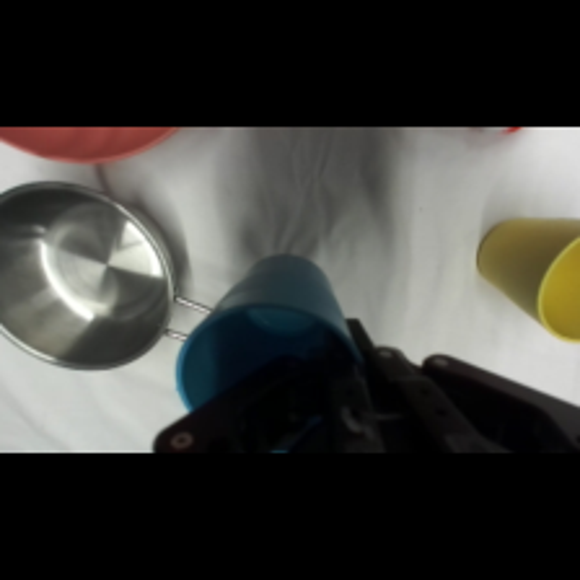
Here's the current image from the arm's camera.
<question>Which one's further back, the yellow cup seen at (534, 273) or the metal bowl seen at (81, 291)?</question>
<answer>I'd go with the metal bowl.</answer>
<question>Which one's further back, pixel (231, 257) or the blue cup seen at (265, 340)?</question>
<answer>I'd go with pixel (231, 257).</answer>
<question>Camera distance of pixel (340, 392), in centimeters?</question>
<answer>Its depth is about 8.9 cm.</answer>
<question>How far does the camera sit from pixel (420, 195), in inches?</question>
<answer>That's 9.8 in.</answer>
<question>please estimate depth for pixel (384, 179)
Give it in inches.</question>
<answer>Roughly 9.6 in from the viewpoint.</answer>
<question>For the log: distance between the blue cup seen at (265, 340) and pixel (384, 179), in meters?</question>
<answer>Best guess: 0.157 m.</answer>
